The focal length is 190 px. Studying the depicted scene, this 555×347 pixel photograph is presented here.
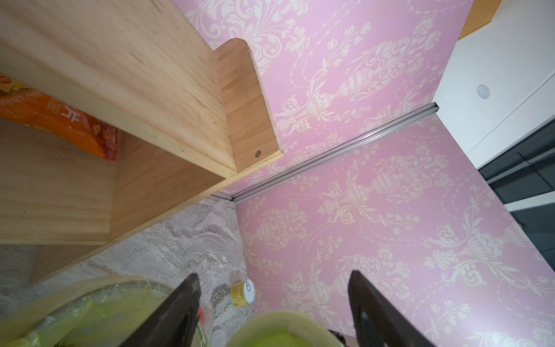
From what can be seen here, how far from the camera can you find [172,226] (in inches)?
24.28

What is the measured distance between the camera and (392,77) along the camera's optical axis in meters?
0.582

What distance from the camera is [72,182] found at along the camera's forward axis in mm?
255

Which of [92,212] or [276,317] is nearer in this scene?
[276,317]

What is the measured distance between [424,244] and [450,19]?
0.621 meters

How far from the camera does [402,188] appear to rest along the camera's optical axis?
74.5 centimetres

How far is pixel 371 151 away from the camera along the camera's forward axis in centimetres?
82.7

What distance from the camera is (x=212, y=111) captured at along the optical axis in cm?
21.0

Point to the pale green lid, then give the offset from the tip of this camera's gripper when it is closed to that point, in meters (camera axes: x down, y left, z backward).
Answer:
(285,330), offset (0.024, -0.005, -0.001)

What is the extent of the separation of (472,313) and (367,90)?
0.702 meters

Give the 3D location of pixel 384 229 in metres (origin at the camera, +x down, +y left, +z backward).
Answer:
(0.209, -0.411, -0.734)

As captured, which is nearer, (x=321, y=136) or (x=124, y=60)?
(x=124, y=60)

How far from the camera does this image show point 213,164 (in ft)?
0.584

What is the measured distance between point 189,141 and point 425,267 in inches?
32.69

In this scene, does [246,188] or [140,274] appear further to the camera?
[246,188]

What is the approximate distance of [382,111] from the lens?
72.3cm

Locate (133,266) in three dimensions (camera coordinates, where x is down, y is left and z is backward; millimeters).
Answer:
(219, 346, -473)

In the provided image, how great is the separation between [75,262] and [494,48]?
2.732 meters

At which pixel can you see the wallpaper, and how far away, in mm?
(390,210), 743 mm
